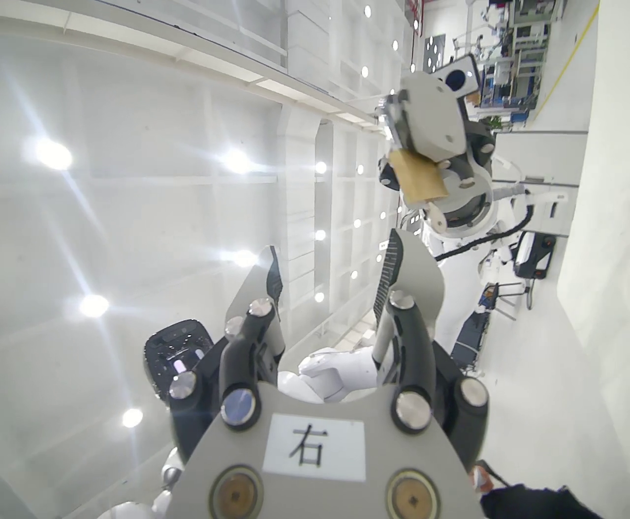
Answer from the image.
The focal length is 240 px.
The nearer to the camera, of the surface at (340, 220) and the surface at (558, 353), is the surface at (558, 353).
The distance of the surface at (132, 184) from the surface at (340, 220) is about 12.1 feet.
From the surface at (210, 85) to the surface at (572, 279) it is 11.3 feet.
The camera sees the surface at (457, 441) at a depth of 0.2 feet.
Of the surface at (212, 117) and the surface at (132, 184), nearest the camera position is the surface at (132, 184).
Relative to the camera, the surface at (210, 85) sits at a depth of 8.7 feet.
The surface at (572, 279) appears at a camera distance of 1.5 feet.
The 3D distance between the surface at (212, 117) and the surface at (457, 441) comes to 11.3 feet.
